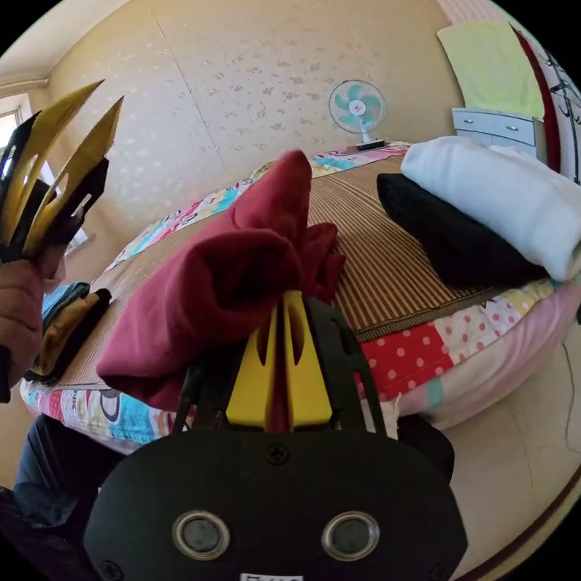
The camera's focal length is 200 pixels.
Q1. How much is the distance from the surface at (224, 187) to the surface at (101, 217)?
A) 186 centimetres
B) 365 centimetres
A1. A) 186 centimetres

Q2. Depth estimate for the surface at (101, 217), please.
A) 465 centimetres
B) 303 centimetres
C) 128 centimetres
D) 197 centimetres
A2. D) 197 centimetres

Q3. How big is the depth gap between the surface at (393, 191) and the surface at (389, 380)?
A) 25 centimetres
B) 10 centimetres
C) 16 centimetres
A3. A) 25 centimetres

